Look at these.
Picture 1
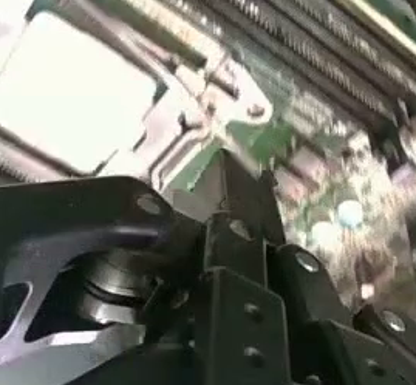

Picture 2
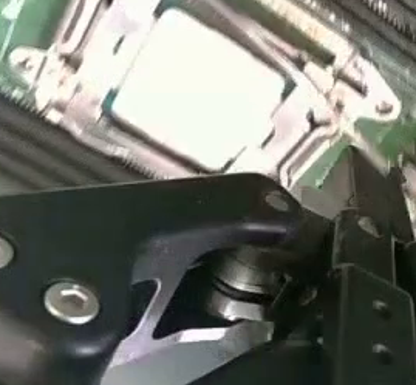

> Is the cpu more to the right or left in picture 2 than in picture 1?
right
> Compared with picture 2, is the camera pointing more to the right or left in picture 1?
right
